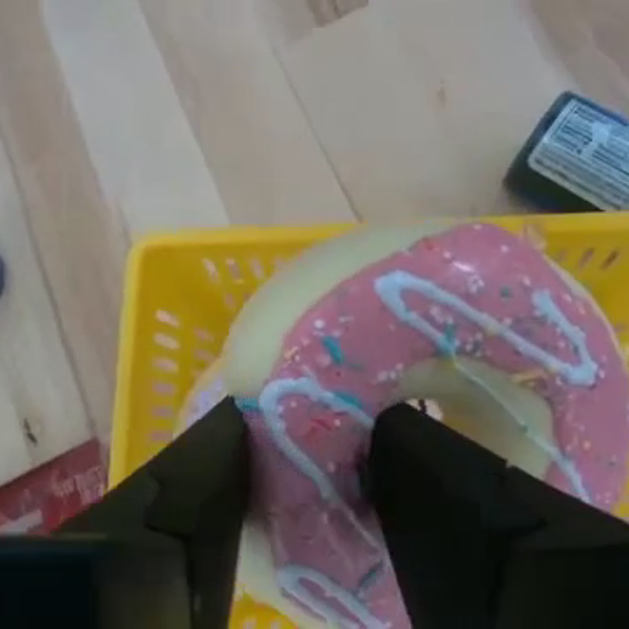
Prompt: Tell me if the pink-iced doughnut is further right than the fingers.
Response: Yes

